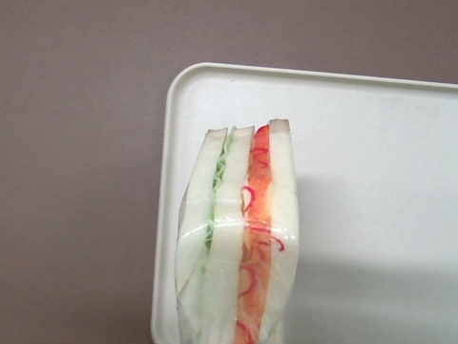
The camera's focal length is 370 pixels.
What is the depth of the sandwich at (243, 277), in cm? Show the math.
Physical size ≈ 4.5 cm
Opposite edges: (175, 277), (294, 277)
Size in pixels = 294 - 175 = 119 px
Distance = focal length · physical size / size in pixels = 370 · 4.5 / 119 = 14.0 cm
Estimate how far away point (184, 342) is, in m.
0.12
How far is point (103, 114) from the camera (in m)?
0.33
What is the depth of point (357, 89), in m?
0.32
